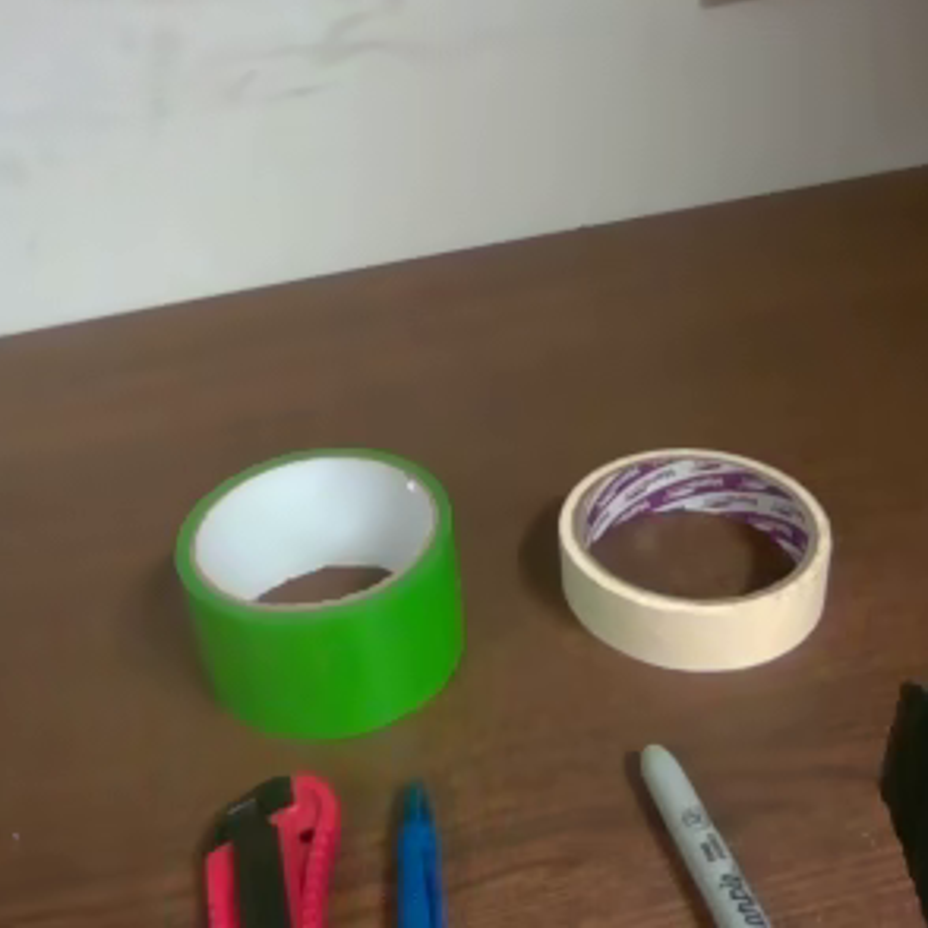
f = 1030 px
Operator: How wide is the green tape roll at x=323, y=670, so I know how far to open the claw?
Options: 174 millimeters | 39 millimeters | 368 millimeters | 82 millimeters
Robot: 82 millimeters
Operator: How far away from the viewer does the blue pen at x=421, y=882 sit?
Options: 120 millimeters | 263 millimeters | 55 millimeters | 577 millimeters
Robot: 263 millimeters
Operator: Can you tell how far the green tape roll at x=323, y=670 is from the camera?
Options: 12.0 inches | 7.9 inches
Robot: 12.0 inches
